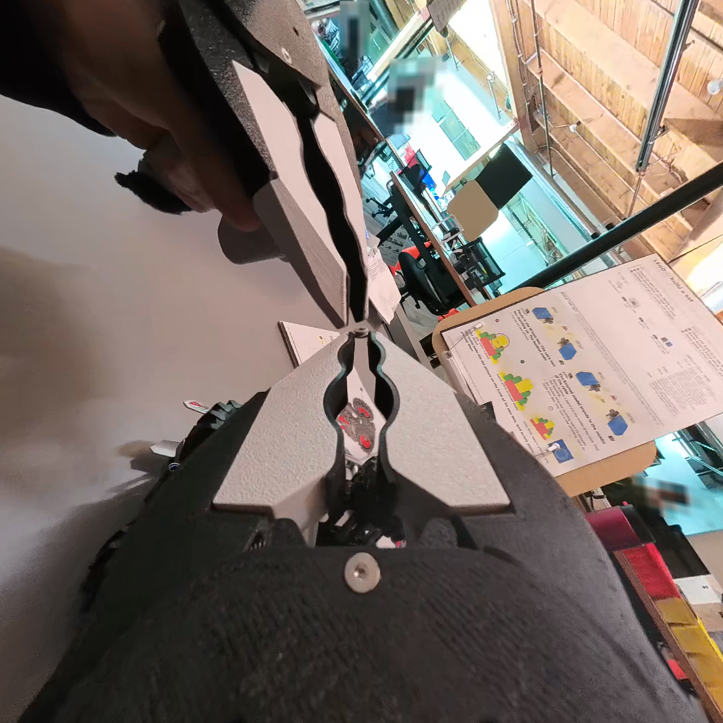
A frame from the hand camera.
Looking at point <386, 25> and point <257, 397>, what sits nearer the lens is point <257, 397>.
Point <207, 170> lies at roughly 13 centimeters from the camera.
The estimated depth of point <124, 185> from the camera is 17 centimeters.
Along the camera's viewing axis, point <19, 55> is 13 centimeters out.
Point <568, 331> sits 53 centimeters from the camera.
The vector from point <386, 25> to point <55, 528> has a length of 687 centimeters.
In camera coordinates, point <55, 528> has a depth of 16 centimeters.
